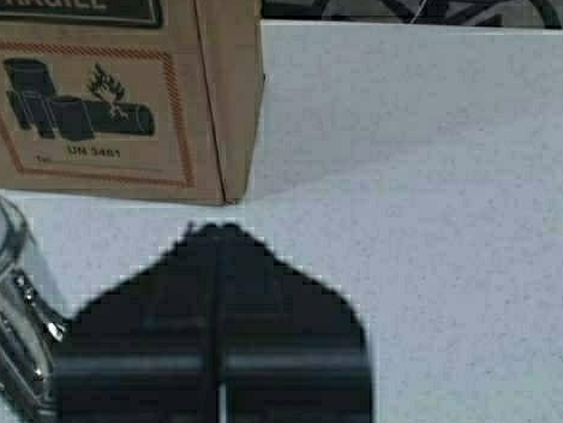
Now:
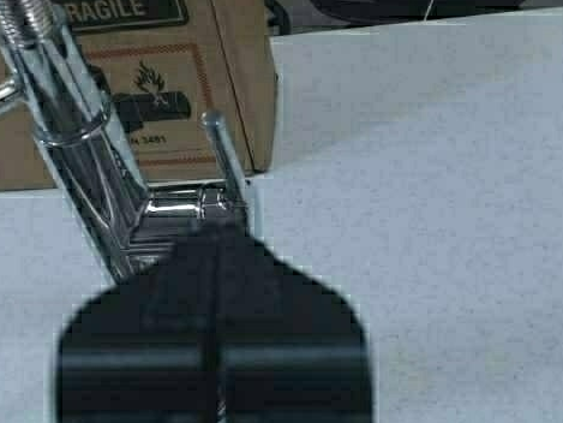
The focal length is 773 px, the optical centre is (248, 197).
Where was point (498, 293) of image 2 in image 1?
[502, 413]
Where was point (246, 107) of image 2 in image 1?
[223, 132]
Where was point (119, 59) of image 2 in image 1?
[69, 57]
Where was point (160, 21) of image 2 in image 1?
[125, 20]
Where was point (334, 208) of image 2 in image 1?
[315, 265]
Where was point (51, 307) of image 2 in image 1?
out of view
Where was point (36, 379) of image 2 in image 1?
out of view
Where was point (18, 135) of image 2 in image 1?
out of view
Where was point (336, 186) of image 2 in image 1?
[320, 235]
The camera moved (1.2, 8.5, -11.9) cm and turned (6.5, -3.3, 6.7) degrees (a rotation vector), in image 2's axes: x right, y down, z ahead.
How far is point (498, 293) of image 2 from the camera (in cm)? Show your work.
Same point in image 1: (502, 413)
Lens distortion: small
Corrected for the turn = (502, 413) rotated by (-6.5, 3.3, -6.7) degrees = (593, 481)
Disparity in y = 481 − 293 = 188 px
Pixels from centre = 481 − 197 = 284 px
Depth = (focal length × move down − pixels from centre × move ahead) / disparity = (773 × 8.5 − 284 × (-11.9)) / 188 = (6570.5 − (-3379.6)) / 188 = 9950.1 / 188 = 52.9 cm
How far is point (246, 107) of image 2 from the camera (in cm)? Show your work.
Same point in image 1: (223, 132)
Lens distortion: small
Corrected for the turn = (223, 132) rotated by (-6.5, 3.3, -6.7) degrees = (265, 220)
Disparity in y = 220 − 107 = 113 px
Pixels from centre = 220 − 197 = 23 px
Depth = (focal length × move down − pixels from centre × move ahead) / disparity = (773 × 8.5 − 23 × (-11.9)) / 113 = (6570.5 − (-273.7)) / 113 = 6844.2 / 113 = 60.6 cm
